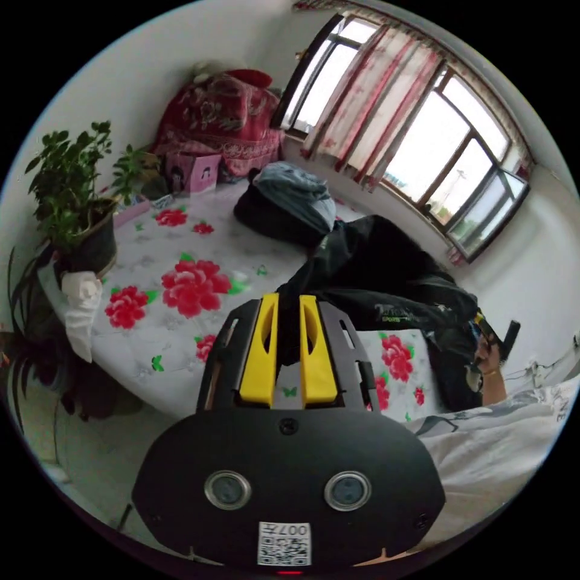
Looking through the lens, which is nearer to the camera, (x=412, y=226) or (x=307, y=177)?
(x=307, y=177)

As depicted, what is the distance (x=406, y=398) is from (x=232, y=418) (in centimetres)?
71.9

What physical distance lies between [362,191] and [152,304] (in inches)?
73.37

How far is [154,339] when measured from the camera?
1.028 ft

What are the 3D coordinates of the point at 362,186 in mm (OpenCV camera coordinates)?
(692, -1063, 1382)

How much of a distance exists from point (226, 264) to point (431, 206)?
2.455 m

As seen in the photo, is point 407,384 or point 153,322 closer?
point 153,322

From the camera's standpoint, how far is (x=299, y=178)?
0.534 metres

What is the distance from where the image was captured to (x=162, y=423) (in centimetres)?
23.2

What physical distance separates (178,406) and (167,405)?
25mm

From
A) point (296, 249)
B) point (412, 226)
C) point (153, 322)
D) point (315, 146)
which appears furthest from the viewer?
point (412, 226)

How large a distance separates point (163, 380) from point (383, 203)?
2076mm

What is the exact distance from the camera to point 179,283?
0.422m

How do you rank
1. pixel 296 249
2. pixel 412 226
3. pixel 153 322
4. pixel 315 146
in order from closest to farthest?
pixel 153 322 → pixel 296 249 → pixel 315 146 → pixel 412 226

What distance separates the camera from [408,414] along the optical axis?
1.449 feet

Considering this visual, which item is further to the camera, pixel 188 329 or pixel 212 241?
pixel 212 241

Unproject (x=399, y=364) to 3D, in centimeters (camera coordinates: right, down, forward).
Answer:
(43.1, 27.6, 56.7)

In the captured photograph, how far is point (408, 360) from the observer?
1.961ft

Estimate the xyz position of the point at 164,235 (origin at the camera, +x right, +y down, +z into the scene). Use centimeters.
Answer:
(-46.4, -21.6, 48.9)

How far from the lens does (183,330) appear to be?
0.359m

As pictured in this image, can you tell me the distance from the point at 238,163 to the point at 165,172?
436mm

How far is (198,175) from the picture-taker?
2.051 feet

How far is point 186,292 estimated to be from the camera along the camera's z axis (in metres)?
0.415
